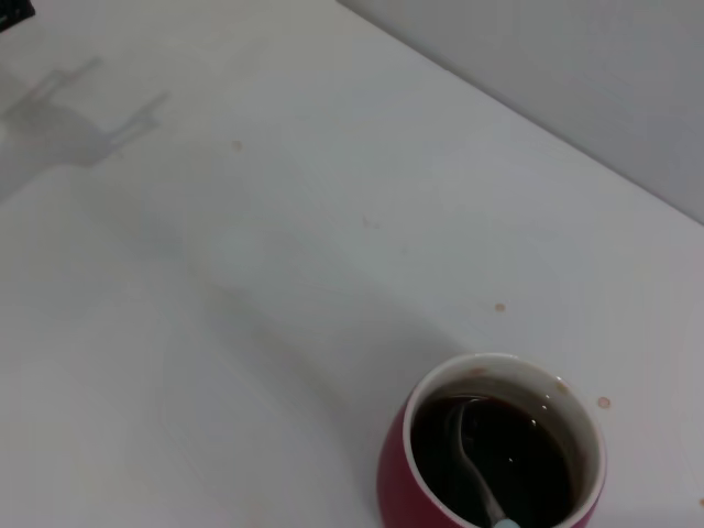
Looking through the camera, the surface at (587,499) is about 247 mm away.
From the viewpoint of this photo, the surface at (174,310) is 387 mm away.
Measured from the camera, the surface at (174,436) is 344 mm away.
The surface at (425,80) has a depth from the camera of 519 mm.
Relative to the camera, the surface at (635,255) sits at a depth of 427 mm.
Along the camera's viewing axis, the surface at (74,238) is 415 mm out.
Along the camera's viewing axis, the surface at (128,369) is 364 mm out.
